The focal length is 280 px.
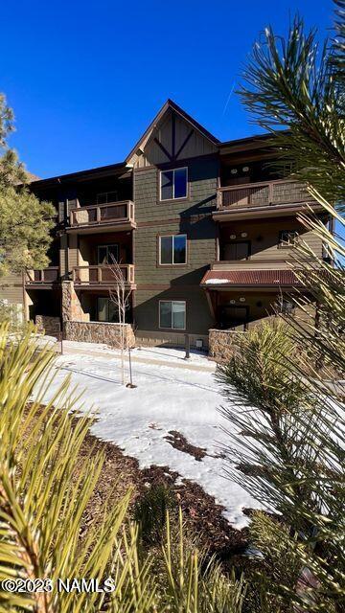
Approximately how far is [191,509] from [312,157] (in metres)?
4.77

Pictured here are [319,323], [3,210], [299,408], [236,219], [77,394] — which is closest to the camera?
[319,323]

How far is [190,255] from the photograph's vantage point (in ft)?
47.9

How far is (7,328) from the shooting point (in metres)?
0.63

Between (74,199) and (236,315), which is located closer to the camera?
(236,315)

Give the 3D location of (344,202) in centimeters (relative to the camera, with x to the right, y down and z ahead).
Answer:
(71, -43, 115)

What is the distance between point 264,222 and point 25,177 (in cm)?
1031

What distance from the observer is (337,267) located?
0.87 m

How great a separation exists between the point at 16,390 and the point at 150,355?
13.4 metres

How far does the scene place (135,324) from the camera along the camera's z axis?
1599cm

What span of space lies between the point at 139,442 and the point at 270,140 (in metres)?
6.27

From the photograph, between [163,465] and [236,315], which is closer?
[163,465]

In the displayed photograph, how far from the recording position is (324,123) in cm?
109

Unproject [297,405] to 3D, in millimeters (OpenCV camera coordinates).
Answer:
(593, 470, 1319)

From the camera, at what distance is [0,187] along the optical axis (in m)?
8.79

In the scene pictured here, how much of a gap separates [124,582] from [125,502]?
178 mm

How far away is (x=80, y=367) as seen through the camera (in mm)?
11898

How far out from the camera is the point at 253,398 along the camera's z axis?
1.62 metres

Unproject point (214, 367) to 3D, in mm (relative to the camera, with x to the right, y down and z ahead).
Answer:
(1755, 2562, 11719)

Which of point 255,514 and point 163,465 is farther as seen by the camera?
point 163,465

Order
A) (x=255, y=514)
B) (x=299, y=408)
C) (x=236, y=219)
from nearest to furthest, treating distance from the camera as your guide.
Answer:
(x=299, y=408)
(x=255, y=514)
(x=236, y=219)

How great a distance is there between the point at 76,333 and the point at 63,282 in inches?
129

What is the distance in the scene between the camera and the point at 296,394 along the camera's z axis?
1175 mm
